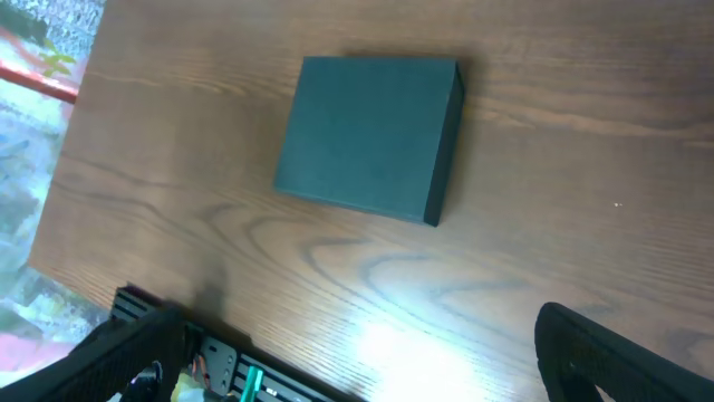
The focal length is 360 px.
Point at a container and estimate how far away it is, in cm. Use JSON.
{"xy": [372, 136], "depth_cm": 41.8}
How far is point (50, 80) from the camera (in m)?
0.818
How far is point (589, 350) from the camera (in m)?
0.072
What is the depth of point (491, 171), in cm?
43.8
